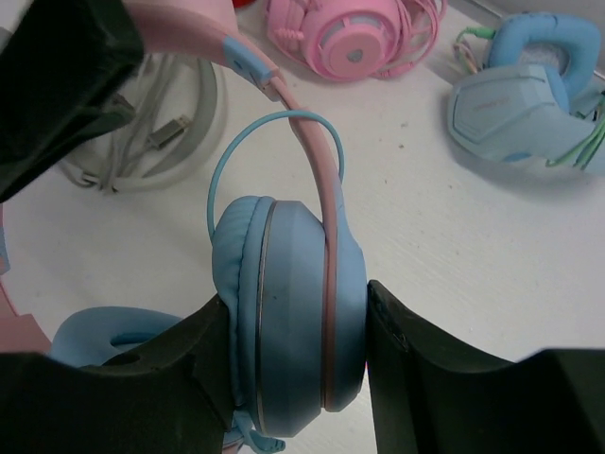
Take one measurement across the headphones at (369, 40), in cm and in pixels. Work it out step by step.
True size: about 17.6 cm
Edges: (270, 40), (435, 40)
Apparent size = 435 - 270 = 165 px
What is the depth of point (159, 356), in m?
0.075
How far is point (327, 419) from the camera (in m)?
0.343
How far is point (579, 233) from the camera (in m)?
0.406
